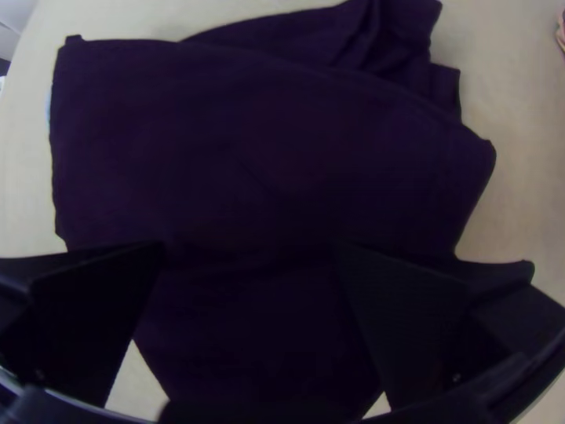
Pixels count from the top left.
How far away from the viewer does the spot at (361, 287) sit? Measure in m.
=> 0.091 m.
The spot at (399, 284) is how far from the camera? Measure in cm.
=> 6.9 cm.
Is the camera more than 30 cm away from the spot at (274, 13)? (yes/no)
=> No.
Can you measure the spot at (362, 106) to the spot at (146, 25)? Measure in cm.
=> 23.0 cm.
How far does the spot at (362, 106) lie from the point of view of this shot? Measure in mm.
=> 104 mm.
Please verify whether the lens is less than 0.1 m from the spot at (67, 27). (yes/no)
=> No.
